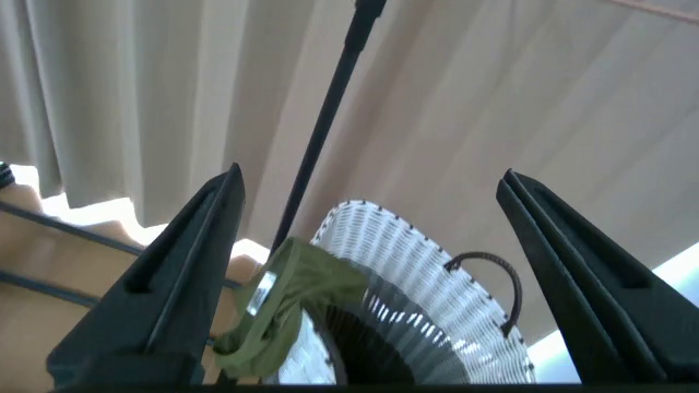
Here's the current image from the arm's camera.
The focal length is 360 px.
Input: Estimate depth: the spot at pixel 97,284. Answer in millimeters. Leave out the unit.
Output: 790
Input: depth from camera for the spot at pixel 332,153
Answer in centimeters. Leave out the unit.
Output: 82.7
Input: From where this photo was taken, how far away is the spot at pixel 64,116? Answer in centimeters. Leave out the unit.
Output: 77.2
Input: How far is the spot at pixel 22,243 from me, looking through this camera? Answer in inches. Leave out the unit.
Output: 31.0
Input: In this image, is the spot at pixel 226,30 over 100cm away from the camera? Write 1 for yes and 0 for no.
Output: 0
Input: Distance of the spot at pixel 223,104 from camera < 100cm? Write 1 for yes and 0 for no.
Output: 1
